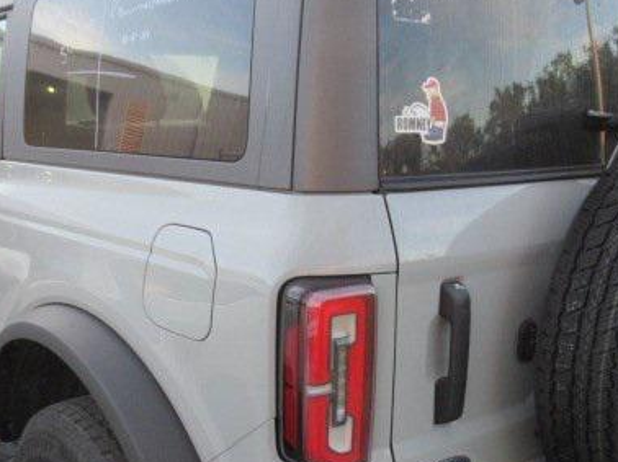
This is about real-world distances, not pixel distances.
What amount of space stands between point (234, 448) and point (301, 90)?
2.31 ft

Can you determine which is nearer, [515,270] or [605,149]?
[515,270]

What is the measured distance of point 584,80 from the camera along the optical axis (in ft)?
6.50

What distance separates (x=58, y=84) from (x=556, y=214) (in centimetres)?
141

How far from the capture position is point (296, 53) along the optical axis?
1508 mm

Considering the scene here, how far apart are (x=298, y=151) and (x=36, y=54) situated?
1.25 m

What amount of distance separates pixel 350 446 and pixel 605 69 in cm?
120

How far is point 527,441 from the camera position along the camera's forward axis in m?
1.83

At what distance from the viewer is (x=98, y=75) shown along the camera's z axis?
6.87 feet

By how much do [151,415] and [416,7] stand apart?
1001 millimetres

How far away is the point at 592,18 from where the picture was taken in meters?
2.02

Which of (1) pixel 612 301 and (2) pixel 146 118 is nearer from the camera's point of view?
(1) pixel 612 301

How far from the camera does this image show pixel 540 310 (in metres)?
1.80

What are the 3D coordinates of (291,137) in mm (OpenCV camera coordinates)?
(-33, -175, 1494)

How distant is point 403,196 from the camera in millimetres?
1538

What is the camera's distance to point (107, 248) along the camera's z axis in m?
1.83

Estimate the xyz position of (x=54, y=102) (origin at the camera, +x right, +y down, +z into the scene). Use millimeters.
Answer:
(-732, -371, 2257)

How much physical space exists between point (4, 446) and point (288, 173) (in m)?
1.62

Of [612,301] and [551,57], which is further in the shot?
[551,57]

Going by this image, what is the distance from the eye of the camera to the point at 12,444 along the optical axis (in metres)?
2.51

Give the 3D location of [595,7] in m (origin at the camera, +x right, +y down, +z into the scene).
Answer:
(0.71, -0.56, 2.03)
